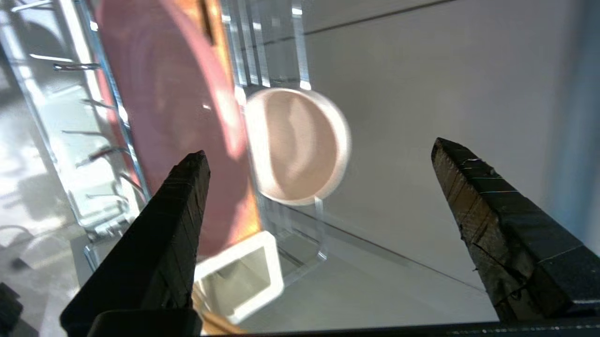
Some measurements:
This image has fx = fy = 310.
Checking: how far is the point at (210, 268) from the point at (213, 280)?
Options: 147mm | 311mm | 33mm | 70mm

33mm

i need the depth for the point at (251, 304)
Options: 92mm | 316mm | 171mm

316mm

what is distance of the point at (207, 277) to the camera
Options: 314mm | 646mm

314mm

